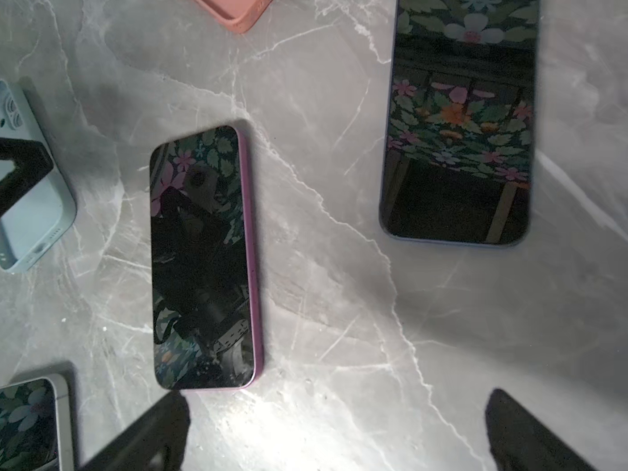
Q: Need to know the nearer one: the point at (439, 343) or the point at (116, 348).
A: The point at (439, 343).
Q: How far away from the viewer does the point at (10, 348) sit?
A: The camera is 0.244 m from the point at (10, 348).
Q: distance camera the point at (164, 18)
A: Approximately 0.241 m.
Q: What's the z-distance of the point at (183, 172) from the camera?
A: I'd say 0.203 m.
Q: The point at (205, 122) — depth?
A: 0.215 m from the camera.
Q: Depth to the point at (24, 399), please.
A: Estimated at 0.219 m.
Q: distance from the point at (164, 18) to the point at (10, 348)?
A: About 0.264 m.
